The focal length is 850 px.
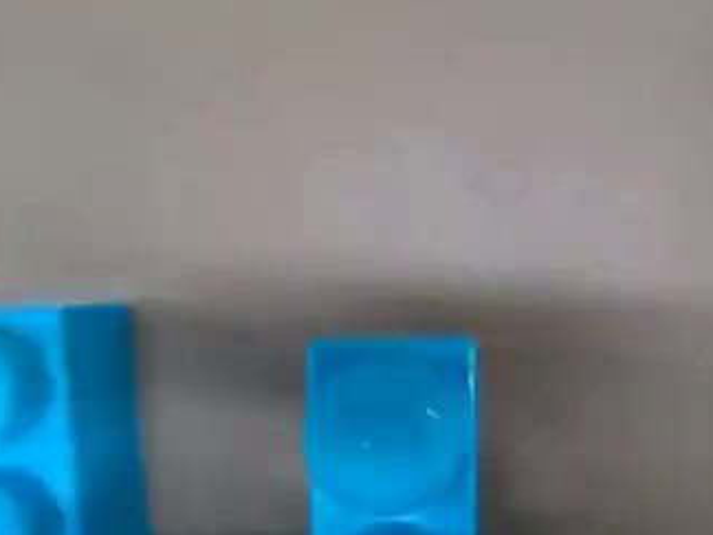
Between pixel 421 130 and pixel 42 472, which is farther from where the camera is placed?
pixel 421 130

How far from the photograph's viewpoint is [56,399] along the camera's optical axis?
19.1cm

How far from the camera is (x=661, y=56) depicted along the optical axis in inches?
8.30

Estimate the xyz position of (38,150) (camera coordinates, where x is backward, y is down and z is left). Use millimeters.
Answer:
(-234, -30, 82)

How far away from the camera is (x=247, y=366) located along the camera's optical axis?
0.225m

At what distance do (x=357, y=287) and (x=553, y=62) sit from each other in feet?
0.248

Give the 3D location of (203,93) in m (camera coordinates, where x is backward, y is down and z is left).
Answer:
(-0.228, -0.044, 0.039)

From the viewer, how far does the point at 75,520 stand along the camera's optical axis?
19.1cm

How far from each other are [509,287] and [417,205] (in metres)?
0.031

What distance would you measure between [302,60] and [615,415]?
12.1 centimetres

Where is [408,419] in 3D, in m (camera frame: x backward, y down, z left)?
(-0.129, 0.023, -0.008)

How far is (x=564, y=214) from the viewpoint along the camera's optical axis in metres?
0.213

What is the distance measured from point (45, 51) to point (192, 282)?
0.234 ft

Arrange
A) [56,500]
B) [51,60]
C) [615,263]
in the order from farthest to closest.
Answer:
[51,60], [615,263], [56,500]

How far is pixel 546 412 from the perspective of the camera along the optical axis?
213 mm

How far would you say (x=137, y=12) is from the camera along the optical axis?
0.758 feet

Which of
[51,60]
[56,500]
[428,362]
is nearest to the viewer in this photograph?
[428,362]

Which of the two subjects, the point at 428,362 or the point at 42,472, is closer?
the point at 428,362

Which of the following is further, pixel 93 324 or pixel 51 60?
pixel 51 60

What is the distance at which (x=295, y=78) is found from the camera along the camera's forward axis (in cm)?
22.4

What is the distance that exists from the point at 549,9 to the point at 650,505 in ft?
0.423

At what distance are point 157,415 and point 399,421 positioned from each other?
0.116 metres

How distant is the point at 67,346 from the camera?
19.4 centimetres
